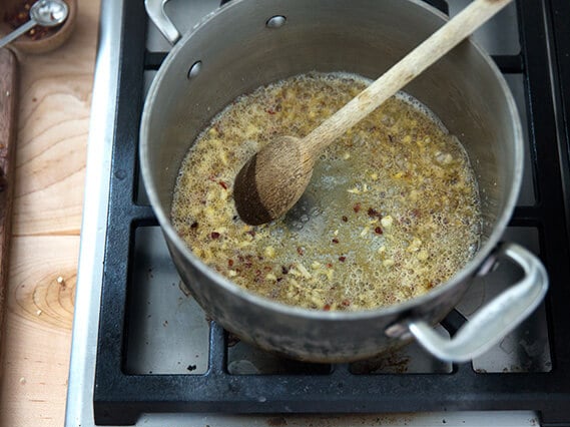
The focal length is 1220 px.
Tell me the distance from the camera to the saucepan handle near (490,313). 69.3 cm
